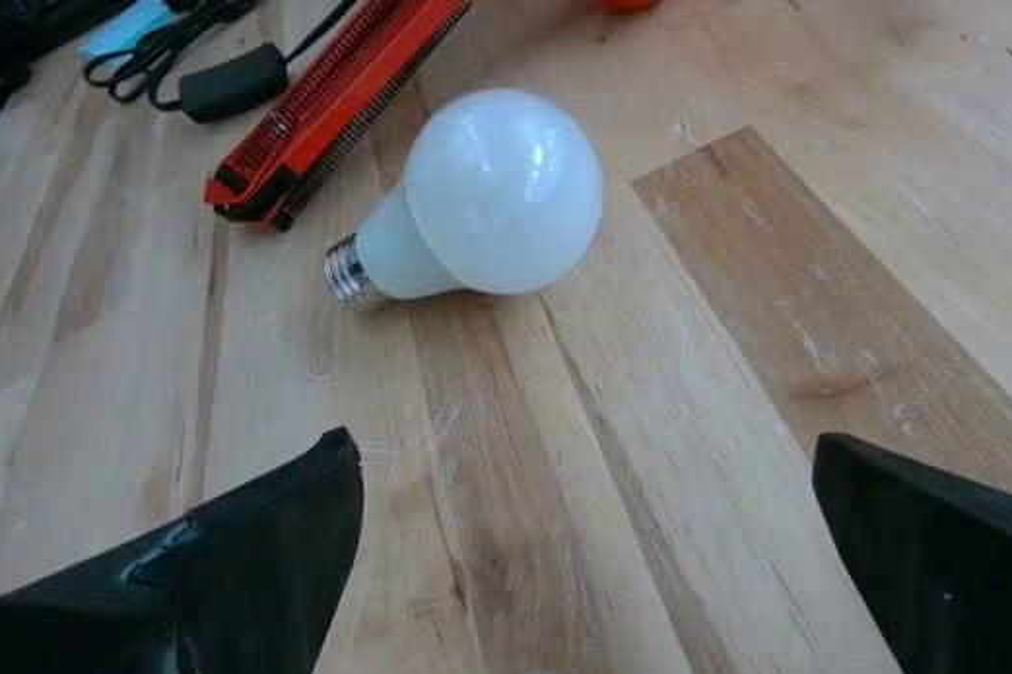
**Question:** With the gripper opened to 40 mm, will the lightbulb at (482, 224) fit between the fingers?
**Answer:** no

